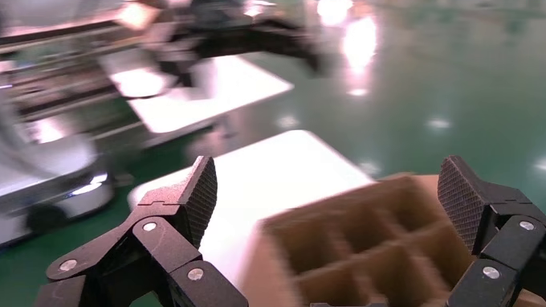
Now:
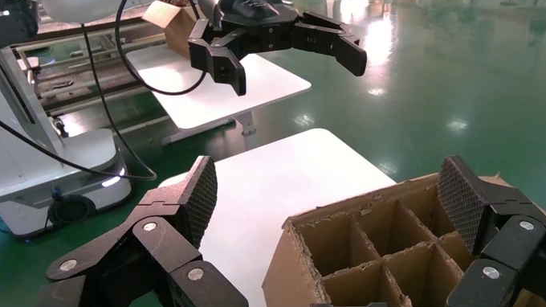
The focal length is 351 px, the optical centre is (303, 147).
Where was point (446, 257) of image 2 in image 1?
[421, 255]
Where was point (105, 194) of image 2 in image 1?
[82, 200]
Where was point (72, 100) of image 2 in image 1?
[44, 106]
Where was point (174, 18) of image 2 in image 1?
[152, 20]
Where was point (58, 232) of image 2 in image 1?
[33, 242]
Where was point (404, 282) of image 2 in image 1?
[377, 281]
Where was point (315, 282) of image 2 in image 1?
[291, 283]
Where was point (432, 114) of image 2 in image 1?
[412, 113]
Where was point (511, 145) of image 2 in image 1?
[488, 142]
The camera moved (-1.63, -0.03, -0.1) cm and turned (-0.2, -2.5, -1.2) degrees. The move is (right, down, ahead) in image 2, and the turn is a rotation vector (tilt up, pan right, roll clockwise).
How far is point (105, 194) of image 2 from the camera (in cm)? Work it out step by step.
Same point in image 1: (82, 200)
Lens distortion: small
With the camera's turn undone = (82, 200) rotated by (0.2, 2.5, 1.2) degrees = (102, 193)
Parallax in x = 102 - 105 = -3 px, too small to triangulate
Estimated depth ≈ 179.1 cm
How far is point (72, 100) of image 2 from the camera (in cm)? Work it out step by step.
Same point in image 1: (44, 106)
Lens distortion: small
With the camera's turn undone = (44, 106) rotated by (0.2, 2.5, 1.2) degrees = (68, 101)
Parallax in x = 68 - 72 = -4 px, too small to triangulate
Estimated depth ≈ 235.7 cm
